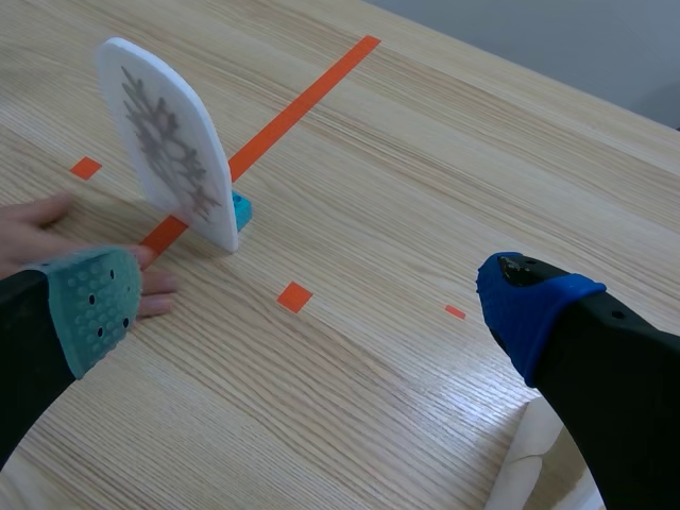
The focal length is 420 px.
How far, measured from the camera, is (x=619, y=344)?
0.233ft

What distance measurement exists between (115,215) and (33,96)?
0.567 ft

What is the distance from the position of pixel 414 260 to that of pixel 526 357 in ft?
0.774

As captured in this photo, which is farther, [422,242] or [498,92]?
[498,92]

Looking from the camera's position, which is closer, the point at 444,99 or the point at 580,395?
the point at 580,395

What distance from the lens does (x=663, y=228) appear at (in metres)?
0.372

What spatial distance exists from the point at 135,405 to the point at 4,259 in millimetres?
134

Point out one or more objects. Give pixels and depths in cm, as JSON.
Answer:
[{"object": "small blue stand", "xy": [242, 210], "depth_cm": 31.8}, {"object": "dark branching leaf", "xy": [166, 143], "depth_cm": 24.9}]

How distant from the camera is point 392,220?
34.8 centimetres

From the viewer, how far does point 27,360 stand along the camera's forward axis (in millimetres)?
80

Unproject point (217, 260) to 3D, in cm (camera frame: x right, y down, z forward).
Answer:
(-9.7, 0.6, 31.2)

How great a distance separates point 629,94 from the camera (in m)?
1.224

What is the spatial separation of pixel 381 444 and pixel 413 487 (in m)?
0.030

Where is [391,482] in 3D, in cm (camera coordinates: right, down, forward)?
(2.7, 13.7, 24.6)

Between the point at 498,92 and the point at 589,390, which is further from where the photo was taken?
the point at 498,92

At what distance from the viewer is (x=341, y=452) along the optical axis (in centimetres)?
25.2

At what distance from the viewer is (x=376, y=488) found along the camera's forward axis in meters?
0.244

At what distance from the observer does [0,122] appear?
1.192ft
